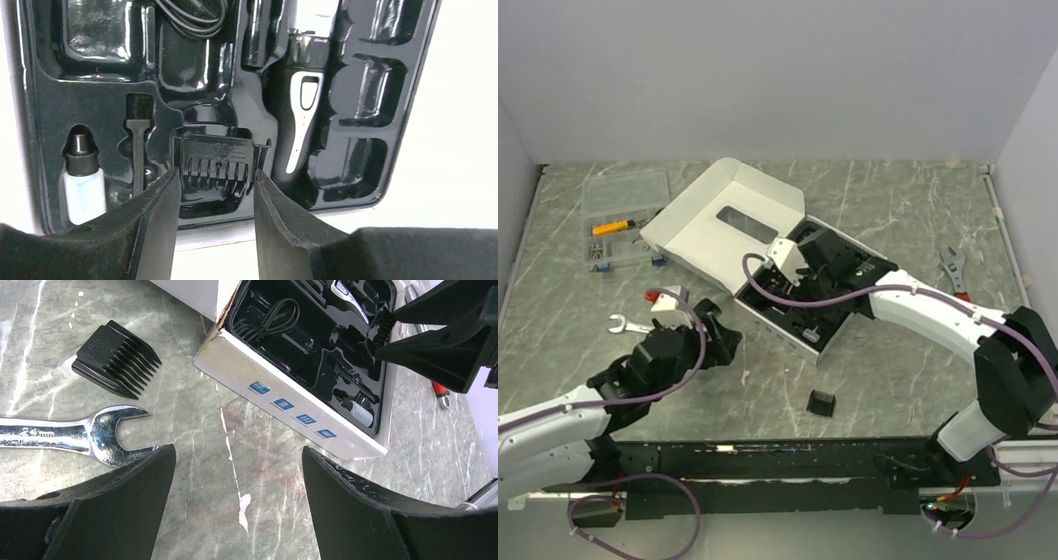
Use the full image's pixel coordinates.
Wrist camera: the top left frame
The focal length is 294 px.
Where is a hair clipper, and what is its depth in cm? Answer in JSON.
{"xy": [301, 112], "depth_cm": 20.0}
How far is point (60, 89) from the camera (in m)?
0.144
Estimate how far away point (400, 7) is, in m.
0.210
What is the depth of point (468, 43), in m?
0.303
